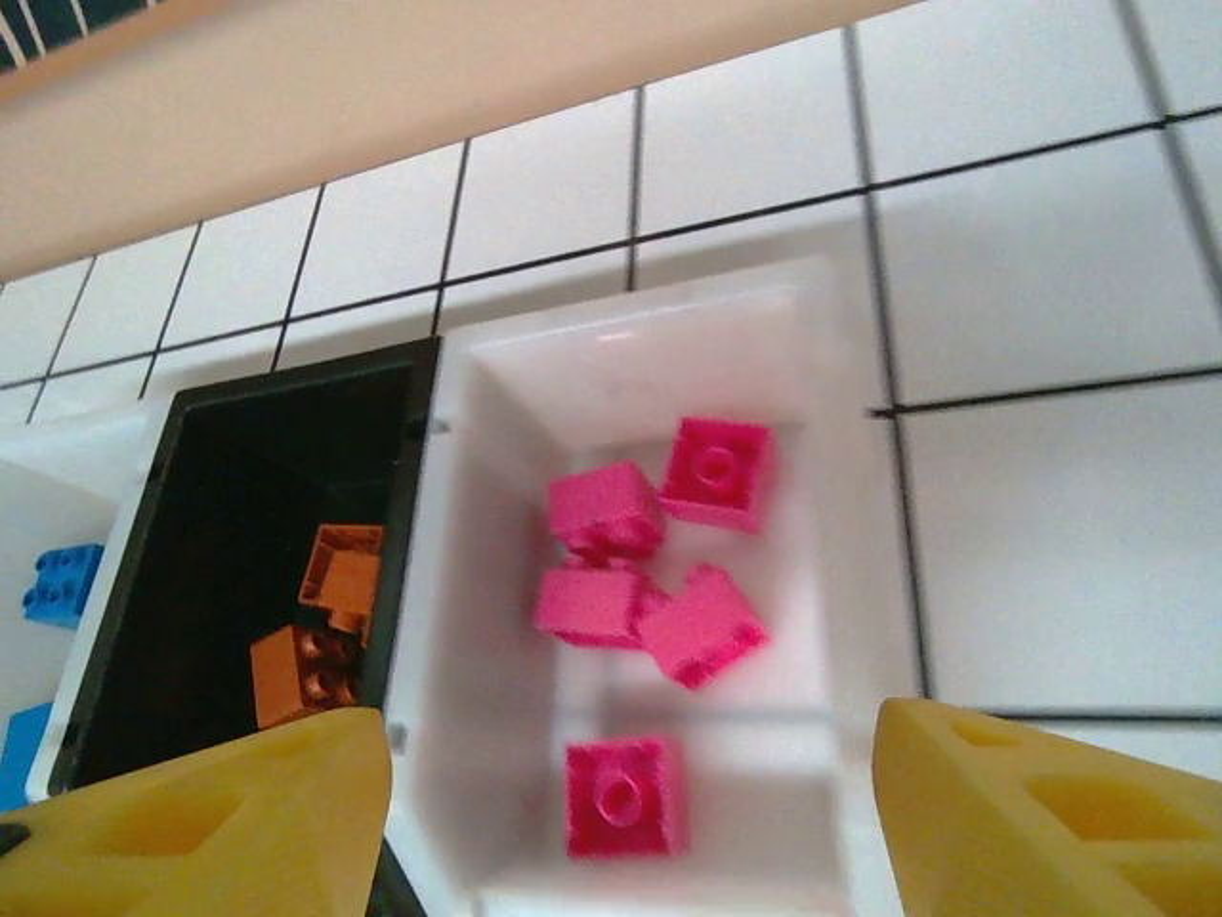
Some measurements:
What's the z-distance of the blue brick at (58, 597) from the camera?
320 mm
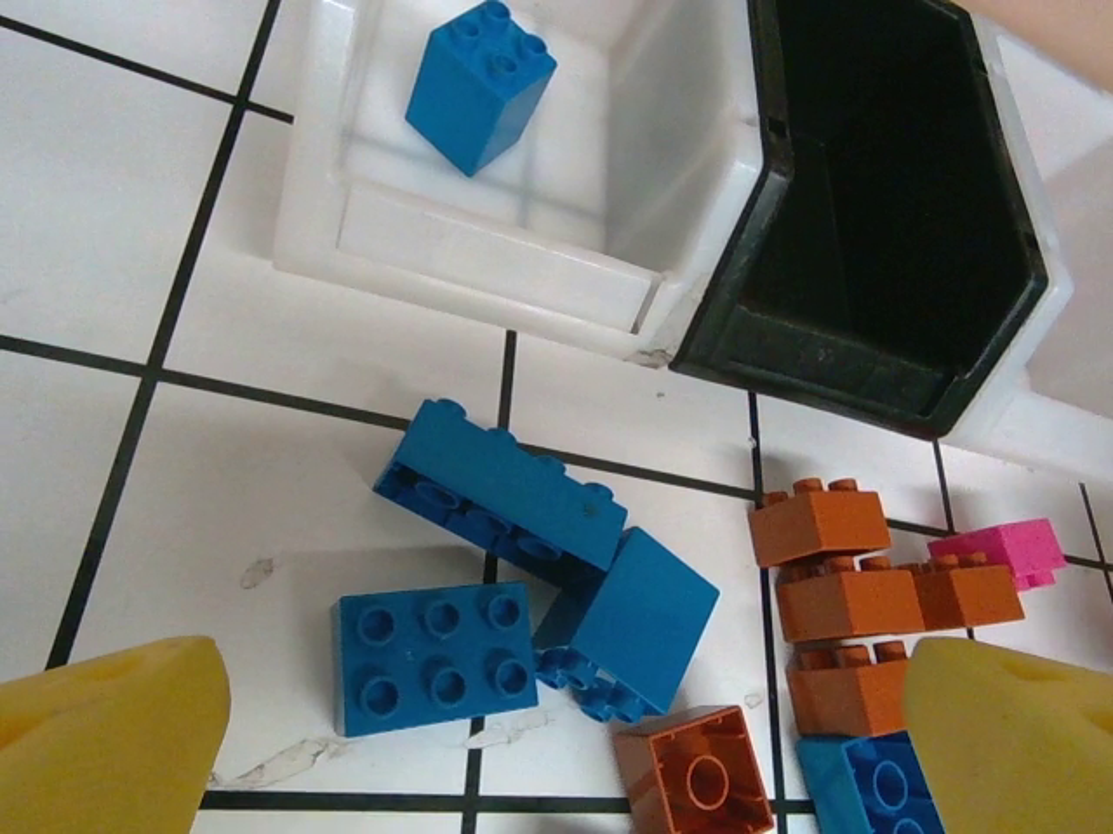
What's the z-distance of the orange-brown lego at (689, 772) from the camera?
181 mm
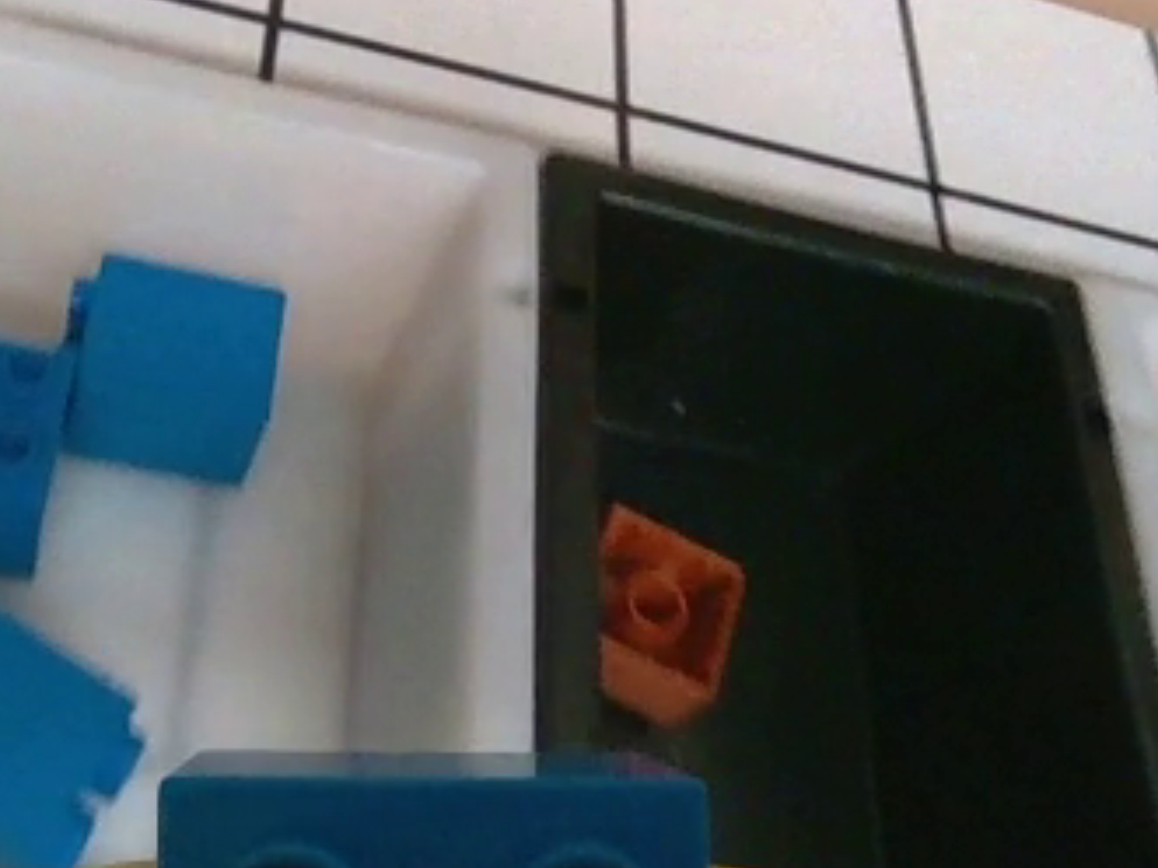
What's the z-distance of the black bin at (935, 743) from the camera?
291 mm
